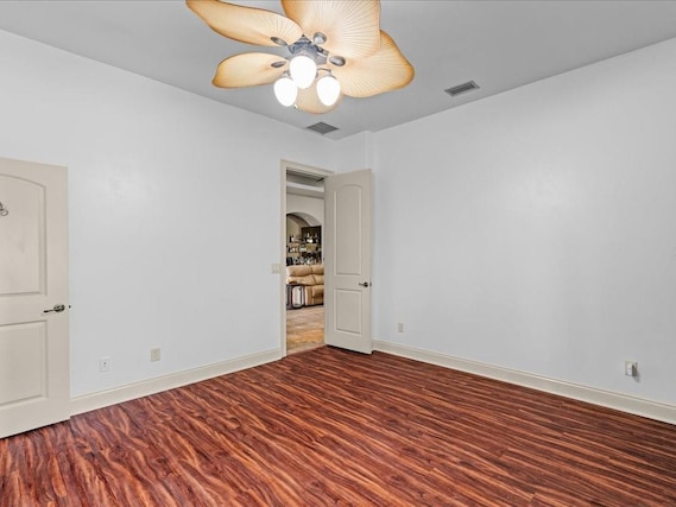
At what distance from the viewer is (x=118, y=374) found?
324cm

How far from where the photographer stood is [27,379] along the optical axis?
9.08ft

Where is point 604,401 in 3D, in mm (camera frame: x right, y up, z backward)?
(2289, -1276, -2937)

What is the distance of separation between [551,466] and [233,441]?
2109mm

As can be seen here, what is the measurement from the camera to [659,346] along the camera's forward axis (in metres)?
2.71

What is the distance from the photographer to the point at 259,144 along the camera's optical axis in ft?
14.2

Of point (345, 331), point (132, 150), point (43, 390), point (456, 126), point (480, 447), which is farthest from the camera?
point (345, 331)

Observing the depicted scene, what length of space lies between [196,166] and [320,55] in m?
2.20

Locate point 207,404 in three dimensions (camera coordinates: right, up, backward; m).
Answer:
(-1.15, -1.33, -3.17)

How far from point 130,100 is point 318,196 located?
764 centimetres

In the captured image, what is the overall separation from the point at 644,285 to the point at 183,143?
4404mm

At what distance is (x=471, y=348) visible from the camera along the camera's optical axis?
3.86 metres

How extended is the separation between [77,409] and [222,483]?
175 centimetres

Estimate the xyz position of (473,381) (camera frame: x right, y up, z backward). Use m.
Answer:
(1.40, -1.32, -3.59)

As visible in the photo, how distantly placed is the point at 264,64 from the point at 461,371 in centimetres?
353

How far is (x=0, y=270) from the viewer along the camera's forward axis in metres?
2.69

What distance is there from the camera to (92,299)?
313 centimetres

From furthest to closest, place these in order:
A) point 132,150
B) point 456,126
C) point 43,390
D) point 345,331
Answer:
point 345,331
point 456,126
point 132,150
point 43,390

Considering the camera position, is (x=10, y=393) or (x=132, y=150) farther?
(x=132, y=150)

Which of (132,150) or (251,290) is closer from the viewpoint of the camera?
(132,150)

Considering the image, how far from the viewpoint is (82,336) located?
3073 mm

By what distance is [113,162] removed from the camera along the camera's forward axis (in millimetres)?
3245
